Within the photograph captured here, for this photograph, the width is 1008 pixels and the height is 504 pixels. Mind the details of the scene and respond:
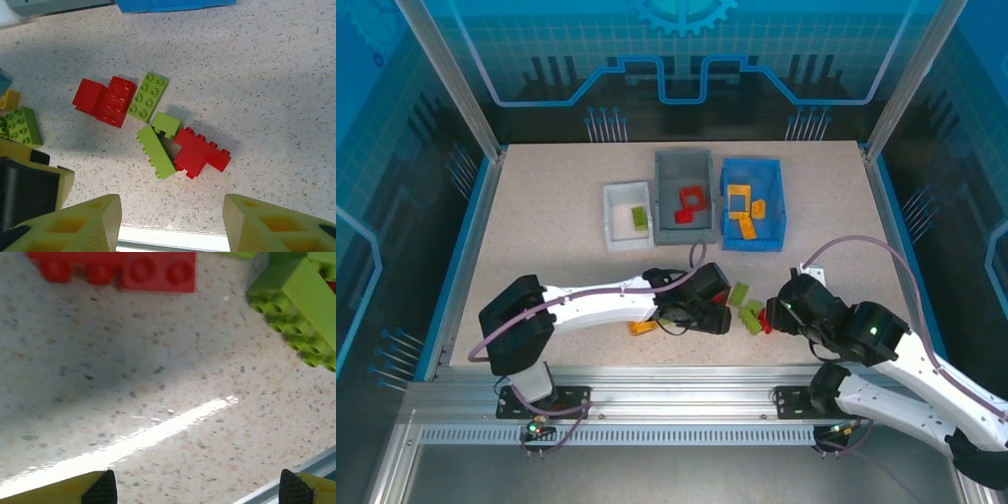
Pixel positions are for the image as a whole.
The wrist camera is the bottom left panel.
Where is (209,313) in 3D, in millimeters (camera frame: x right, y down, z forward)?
(22, -34, 152)

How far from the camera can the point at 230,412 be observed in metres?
0.17

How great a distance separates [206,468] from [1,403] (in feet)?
0.36

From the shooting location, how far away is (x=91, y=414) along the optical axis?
0.481 ft

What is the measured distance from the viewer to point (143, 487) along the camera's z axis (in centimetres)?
16.2

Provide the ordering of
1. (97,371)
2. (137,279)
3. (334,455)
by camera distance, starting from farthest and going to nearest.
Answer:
(334,455) > (97,371) > (137,279)

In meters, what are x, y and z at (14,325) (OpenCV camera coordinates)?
(-0.065, -0.022, 0.131)

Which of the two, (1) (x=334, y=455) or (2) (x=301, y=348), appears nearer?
(2) (x=301, y=348)

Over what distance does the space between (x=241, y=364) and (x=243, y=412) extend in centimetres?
2.8

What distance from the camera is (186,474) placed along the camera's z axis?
0.548 feet

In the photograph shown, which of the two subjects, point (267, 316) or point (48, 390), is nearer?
point (48, 390)

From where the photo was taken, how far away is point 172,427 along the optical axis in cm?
15.9

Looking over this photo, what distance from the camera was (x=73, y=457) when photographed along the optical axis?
148mm

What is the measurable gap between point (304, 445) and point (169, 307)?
12.6cm

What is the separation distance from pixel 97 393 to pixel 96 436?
2.2 centimetres

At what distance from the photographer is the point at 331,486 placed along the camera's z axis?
7.3 cm

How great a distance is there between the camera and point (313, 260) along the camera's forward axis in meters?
0.13

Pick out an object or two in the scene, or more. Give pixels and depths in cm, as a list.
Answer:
- metal rail (325, 465): 20.7 cm
